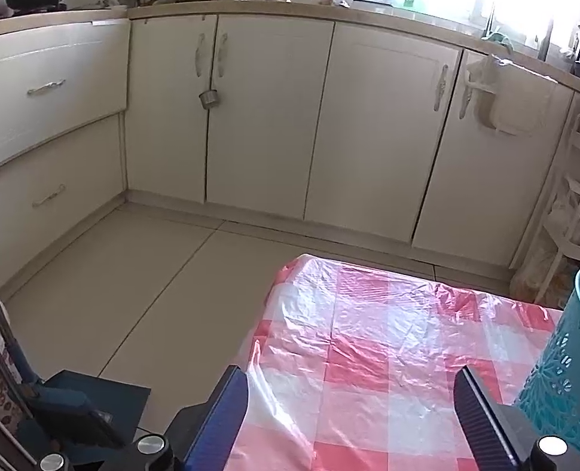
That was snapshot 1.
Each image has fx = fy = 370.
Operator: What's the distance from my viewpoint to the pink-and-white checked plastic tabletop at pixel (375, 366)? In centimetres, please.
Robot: It's about 29.7 cm away.
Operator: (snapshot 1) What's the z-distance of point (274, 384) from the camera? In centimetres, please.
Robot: 27.2 cm or so.
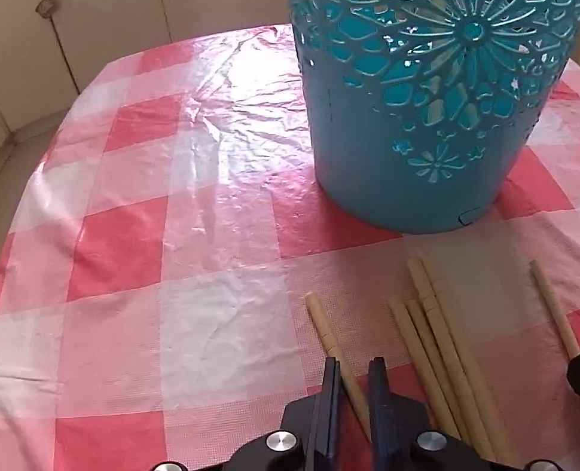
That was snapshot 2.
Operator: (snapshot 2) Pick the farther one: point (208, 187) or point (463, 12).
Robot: It's point (208, 187).
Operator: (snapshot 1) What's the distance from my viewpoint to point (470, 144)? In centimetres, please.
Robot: Looks like 97.8 cm.
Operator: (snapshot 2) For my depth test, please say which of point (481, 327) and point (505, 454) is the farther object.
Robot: Point (481, 327), I'd say.
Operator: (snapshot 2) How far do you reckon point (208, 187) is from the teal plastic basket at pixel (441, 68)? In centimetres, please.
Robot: roughly 13.4 cm
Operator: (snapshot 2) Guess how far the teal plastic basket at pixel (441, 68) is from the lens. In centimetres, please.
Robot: It's about 9.2 cm away.
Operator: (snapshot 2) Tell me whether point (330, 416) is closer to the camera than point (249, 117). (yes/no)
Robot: yes
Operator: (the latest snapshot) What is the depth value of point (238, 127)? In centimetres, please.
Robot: Its depth is about 22.4 cm.
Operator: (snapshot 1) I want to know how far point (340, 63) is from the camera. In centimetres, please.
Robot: It's 98.8 cm away.
